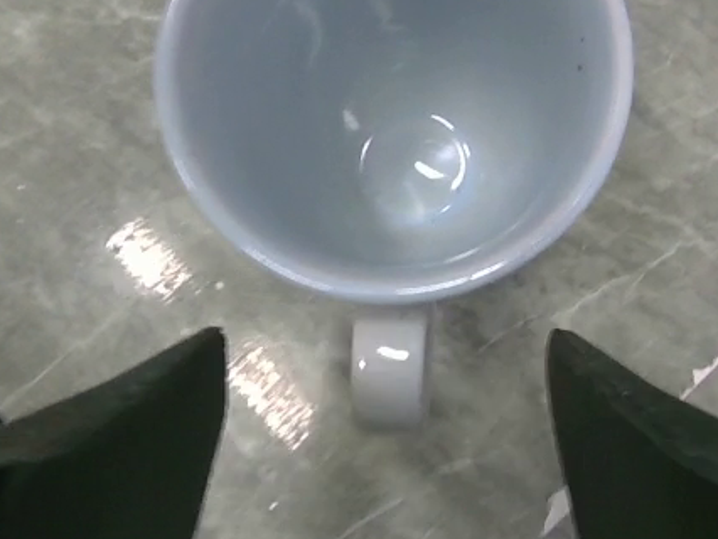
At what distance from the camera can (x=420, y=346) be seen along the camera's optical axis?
0.121 metres

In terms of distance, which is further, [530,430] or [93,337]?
[93,337]

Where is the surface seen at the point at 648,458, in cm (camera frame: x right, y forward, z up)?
(3.8, 8.4, -2.5)

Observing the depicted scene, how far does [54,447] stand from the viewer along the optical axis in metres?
0.085

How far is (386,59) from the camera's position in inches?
6.15

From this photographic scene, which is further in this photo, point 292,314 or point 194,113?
point 292,314

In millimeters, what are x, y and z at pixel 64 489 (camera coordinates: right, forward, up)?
(-36, 85, -27)

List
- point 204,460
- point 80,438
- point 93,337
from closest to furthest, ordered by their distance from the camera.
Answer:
point 80,438 < point 204,460 < point 93,337

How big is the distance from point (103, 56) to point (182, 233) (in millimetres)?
69

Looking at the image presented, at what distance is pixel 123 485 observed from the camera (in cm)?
10.1

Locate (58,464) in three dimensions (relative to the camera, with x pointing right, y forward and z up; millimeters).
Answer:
(-36, 83, -24)

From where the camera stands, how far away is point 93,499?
0.091 m

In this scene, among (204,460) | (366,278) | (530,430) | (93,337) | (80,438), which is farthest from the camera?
(93,337)

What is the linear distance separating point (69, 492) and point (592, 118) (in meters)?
0.098

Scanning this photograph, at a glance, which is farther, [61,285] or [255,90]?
[61,285]

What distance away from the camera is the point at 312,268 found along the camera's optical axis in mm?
116

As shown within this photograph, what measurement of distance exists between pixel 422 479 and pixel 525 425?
35 mm

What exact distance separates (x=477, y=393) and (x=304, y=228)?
9.7 centimetres

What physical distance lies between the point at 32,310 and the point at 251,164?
13.2 centimetres

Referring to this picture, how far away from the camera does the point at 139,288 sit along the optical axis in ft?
0.727

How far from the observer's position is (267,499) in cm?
20.8

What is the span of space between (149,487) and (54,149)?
159 mm

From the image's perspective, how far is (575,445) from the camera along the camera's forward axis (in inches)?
4.83
